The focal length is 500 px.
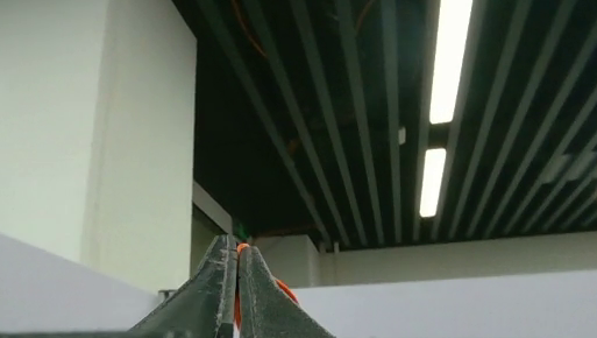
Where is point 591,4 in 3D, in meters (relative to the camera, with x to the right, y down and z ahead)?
(0.937, -0.529, 1.748)

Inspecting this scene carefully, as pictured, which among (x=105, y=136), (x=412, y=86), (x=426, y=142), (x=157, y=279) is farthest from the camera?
(x=426, y=142)

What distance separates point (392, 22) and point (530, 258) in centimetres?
231.0

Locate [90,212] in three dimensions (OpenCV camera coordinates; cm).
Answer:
(-42.6, 8.9, 98.4)

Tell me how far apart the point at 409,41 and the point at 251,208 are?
1664 millimetres

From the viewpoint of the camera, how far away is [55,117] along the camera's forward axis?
106.7cm

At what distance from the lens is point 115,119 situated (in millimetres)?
1125

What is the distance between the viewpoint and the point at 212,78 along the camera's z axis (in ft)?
6.87

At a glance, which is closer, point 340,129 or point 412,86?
point 412,86

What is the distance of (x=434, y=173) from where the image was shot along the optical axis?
270.4 cm

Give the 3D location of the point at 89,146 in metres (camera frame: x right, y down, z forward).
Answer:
(-0.443, -0.048, 1.021)

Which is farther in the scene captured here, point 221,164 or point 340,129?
point 221,164

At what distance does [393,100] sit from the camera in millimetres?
2239

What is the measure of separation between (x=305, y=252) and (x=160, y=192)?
7.601 feet

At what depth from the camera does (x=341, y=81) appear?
216.8 centimetres

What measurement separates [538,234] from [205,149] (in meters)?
2.32

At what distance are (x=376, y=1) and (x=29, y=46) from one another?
1.12m

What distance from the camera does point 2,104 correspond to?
3.653 feet

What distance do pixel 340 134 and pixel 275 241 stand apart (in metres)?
1.30

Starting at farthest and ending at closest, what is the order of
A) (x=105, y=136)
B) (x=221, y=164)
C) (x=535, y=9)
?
1. (x=221, y=164)
2. (x=535, y=9)
3. (x=105, y=136)

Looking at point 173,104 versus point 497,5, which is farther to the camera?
point 497,5

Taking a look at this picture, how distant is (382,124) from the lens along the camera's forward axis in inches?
95.80

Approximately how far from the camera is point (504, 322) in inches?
26.82
